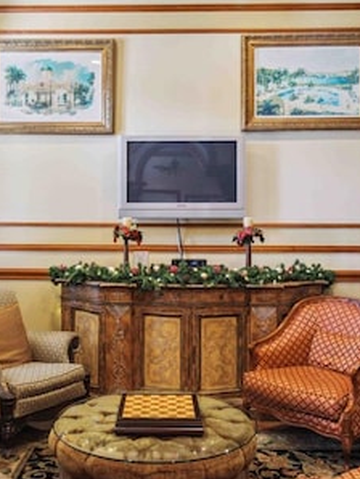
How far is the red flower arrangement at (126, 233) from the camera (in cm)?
403.3
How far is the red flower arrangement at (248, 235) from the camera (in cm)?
399.4
